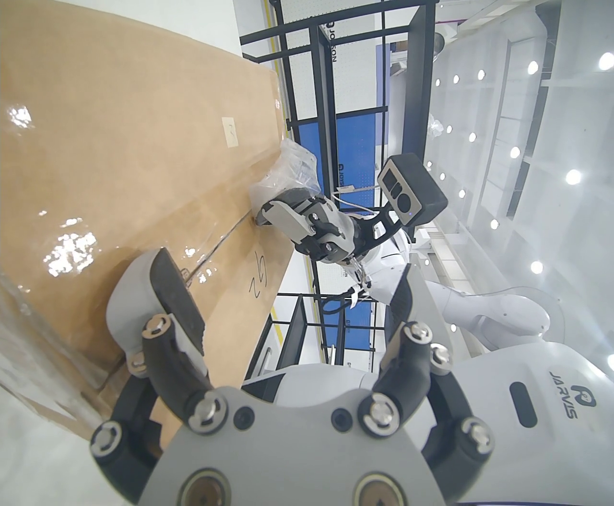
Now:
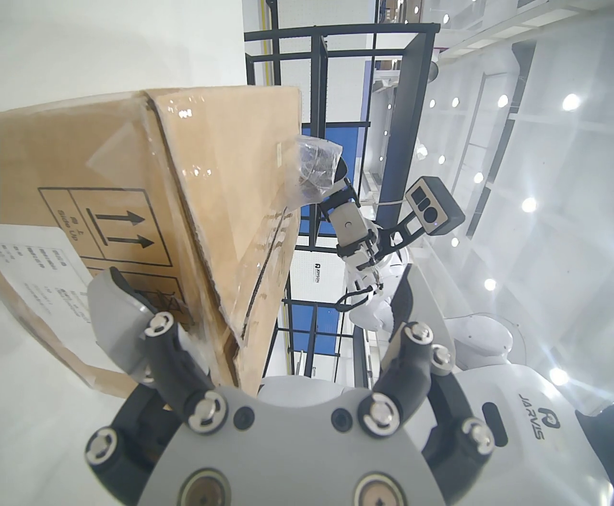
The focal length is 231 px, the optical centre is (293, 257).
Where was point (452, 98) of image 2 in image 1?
[477, 71]
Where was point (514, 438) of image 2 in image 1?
[544, 418]
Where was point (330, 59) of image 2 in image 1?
[337, 47]
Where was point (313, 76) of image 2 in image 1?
[315, 68]
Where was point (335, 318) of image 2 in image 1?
[366, 310]
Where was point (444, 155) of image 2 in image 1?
[474, 131]
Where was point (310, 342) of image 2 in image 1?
[339, 336]
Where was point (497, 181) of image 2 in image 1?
[536, 154]
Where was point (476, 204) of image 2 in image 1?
[515, 181]
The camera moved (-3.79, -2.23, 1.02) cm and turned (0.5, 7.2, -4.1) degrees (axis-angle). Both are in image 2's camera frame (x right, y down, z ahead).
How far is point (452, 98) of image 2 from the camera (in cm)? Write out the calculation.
In image 1: (477, 71)
Lens distortion: too large to triangulate
Depth by eye ≈ 464.5 cm
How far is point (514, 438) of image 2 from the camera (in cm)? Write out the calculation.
In image 1: (544, 418)
Lens distortion: too large to triangulate
Depth by eye ≈ 30.4 cm
